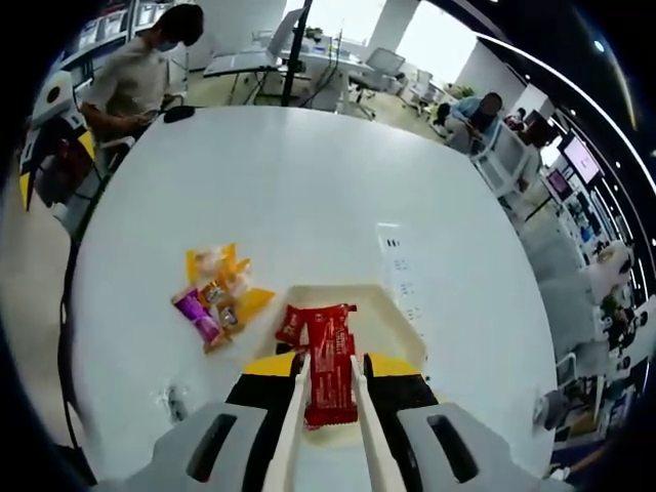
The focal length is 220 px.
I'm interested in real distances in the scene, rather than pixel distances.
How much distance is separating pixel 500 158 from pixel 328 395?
1.950 meters

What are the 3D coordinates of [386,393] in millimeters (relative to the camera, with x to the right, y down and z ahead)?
(20, 52, 66)

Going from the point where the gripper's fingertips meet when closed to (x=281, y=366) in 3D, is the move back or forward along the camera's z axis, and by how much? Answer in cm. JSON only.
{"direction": "back", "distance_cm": 4.1}

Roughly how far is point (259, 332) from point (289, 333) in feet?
0.128

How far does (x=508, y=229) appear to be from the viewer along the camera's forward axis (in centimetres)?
55.8

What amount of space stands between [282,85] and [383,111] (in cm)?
152.9

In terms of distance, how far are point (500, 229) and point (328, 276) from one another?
594 millimetres

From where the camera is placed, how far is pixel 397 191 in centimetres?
44.8

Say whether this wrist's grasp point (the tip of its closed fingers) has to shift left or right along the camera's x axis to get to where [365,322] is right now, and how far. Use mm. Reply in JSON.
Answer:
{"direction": "right", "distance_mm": 33}

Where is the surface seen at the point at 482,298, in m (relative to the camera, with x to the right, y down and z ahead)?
(0.311, 0.097, 0.364)

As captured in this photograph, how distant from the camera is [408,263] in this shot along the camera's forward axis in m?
0.353

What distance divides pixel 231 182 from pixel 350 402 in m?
0.371

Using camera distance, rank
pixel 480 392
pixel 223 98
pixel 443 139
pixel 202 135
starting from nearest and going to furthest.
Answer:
pixel 480 392, pixel 202 135, pixel 223 98, pixel 443 139

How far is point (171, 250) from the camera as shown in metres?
0.254

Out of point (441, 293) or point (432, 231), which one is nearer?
point (441, 293)

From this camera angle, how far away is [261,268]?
28.3 centimetres

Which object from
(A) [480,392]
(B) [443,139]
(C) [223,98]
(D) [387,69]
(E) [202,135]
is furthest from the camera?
(B) [443,139]

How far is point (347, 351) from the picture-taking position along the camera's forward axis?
12.5 centimetres

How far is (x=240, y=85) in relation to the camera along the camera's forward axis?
216.1 cm

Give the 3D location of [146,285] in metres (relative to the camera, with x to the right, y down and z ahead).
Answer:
(-0.259, 0.047, 0.217)

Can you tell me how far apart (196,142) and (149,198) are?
0.595ft

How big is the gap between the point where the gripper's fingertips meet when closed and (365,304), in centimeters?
16.0

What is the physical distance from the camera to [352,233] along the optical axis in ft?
1.161

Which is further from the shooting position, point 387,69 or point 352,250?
point 387,69

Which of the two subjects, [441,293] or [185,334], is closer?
[185,334]

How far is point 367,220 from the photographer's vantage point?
37.8 centimetres

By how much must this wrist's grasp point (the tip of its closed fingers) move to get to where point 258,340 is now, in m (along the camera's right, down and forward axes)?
(-0.098, 0.051, 0.106)
